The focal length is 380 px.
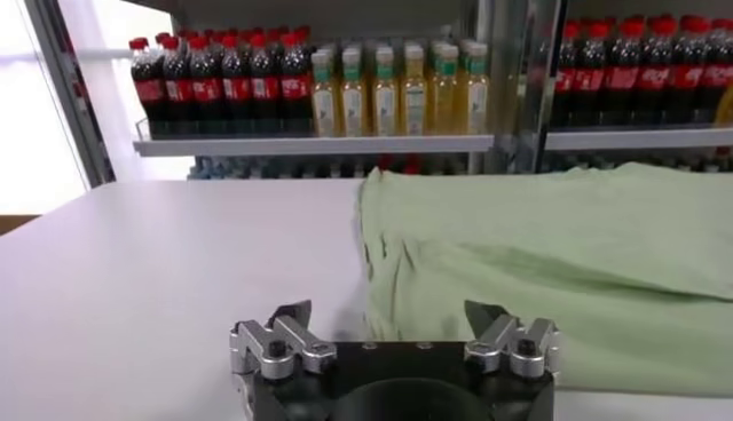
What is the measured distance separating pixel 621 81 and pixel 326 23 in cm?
80.2

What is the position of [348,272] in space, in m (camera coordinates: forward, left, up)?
(0.296, 0.017, -0.046)

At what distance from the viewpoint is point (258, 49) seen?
874 millimetres

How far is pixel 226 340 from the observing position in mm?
234

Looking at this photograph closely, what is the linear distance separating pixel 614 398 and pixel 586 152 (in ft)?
3.63

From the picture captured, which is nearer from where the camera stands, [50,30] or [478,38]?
[478,38]

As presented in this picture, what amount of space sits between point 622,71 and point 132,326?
1043 millimetres

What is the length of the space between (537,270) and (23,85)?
2.12 m

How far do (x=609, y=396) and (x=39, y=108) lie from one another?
2.18m

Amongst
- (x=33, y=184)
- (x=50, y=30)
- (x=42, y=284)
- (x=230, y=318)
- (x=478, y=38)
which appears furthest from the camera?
(x=33, y=184)

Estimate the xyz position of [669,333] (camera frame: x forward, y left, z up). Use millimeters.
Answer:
(233, -188, -75)

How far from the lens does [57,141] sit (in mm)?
1678

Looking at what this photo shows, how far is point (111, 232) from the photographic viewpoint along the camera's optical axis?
0.36 meters

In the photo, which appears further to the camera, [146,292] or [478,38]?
[478,38]

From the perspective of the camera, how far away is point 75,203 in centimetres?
42.7

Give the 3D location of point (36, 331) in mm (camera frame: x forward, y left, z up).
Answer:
(244, 219, -77)

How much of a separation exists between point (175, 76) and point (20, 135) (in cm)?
134.8

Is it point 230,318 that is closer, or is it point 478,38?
point 230,318

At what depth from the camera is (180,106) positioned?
925mm

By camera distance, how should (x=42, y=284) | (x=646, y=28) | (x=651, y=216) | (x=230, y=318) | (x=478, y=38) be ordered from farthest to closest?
1. (x=478, y=38)
2. (x=646, y=28)
3. (x=651, y=216)
4. (x=42, y=284)
5. (x=230, y=318)

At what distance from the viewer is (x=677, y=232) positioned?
1.130 feet

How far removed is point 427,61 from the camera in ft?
3.05

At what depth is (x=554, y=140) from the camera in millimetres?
898
